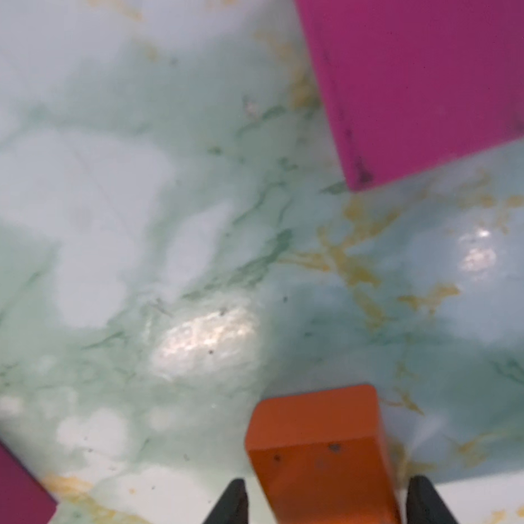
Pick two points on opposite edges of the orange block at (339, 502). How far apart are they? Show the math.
Physical span ≈ 2.8 cm
Edges: (275, 515), (393, 492)
Span in pixels = √((393 - 275)² + (515 - 492)²) = 120 px
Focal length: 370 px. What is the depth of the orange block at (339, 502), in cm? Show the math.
Depth = focal length · physical span / span in pixels = 370 · 2.8 / 120 = 8.6 cm
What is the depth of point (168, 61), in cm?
6.3
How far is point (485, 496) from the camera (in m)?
0.100
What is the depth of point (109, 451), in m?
0.103
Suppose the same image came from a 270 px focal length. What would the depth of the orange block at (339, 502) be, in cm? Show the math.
Depth = focal length · physical span / span in pixels = 270 · 2.8 / 120 = 6.3 cm
